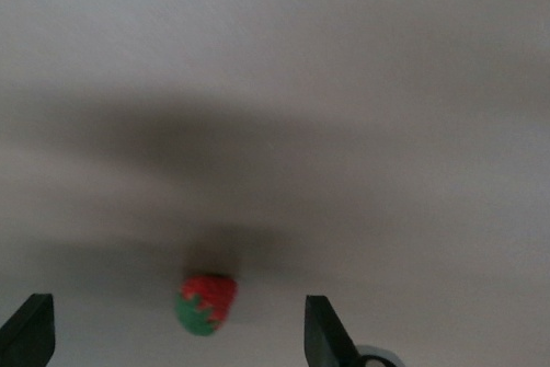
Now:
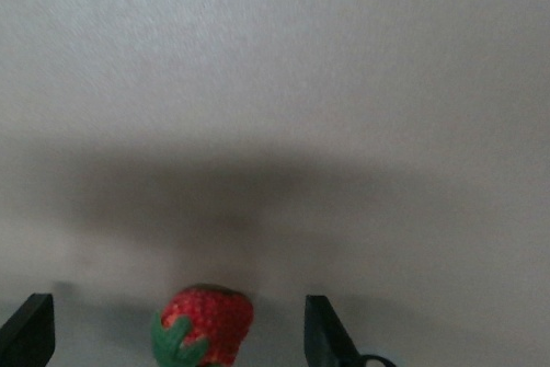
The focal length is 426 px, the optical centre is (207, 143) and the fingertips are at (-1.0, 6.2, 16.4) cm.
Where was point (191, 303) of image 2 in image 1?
[200, 286]
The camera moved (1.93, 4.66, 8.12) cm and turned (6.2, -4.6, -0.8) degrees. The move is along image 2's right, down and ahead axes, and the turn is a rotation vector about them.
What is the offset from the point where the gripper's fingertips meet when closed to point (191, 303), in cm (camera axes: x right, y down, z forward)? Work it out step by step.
In image 1: (200, 286)
Lens distortion: small
Without the rotation = (200, 286) rotated by (-6.2, 4.6, 0.8) degrees = (232, 340)
Shift in x = 232 − 191 = 41 px
Pixels from centre = 232 − 207 = 25 px
Depth = (focal length × move right − pixels from centre × move ahead) ÷ shift = (426 × 1.93 − 25 × 8.12) ÷ 41 = (822.18 − 203) ÷ 41 = 619.18 ÷ 41 = 15.1 cm
Right of the camera = (x − centre x) × depth ÷ focal length = (191 − 207) × 15.1 ÷ 426 = -0.6 cm
Down from the camera = (y − centre y) × depth ÷ focal length = (303 − 143) × 15.1 ÷ 426 = 5.7 cm
From the fingertips = (right, down, depth) − fingertips = (-0.6, 5.7, 15.1) − (-1.0, 6.2, 16.4) = (0.4, -0.5, -1.3) cm
Would closing now pinch that exact spot? yes
